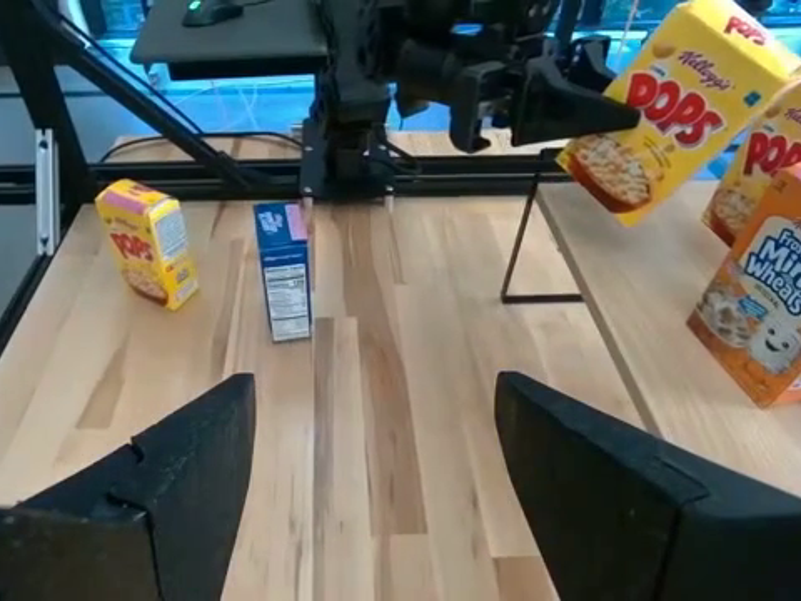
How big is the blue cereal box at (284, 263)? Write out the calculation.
Actual size ≈ 13.3 cm
Opposite edges: (277, 203), (294, 338)
Size in pixels = √((294 - 277)² + (338 - 203)²) = 136 px
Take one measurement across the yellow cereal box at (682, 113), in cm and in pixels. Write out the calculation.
Actual size ≈ 7.6 cm
Opposite edges: (632, 63), (720, 151)
Size in pixels = √((720 - 632)² + (151 - 63)²) = 124 px
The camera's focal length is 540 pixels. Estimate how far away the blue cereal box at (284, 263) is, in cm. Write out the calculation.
Depth = focal length · actual size / size in pixels = 540 · 13.3 / 136 = 52.8 cm
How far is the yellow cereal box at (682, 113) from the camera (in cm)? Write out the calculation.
Depth = focal length · actual size / size in pixels = 540 · 7.6 / 124 = 33.1 cm
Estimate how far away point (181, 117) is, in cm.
71.6
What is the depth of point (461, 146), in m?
0.376
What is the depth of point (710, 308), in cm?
34.1
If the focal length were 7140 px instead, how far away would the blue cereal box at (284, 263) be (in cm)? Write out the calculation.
Depth = focal length · actual size / size in pixels = 7140 · 13.3 / 136 = 698.2 cm
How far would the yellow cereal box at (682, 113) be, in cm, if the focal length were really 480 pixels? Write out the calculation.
Depth = focal length · actual size / size in pixels = 480 · 7.6 / 124 = 29.4 cm
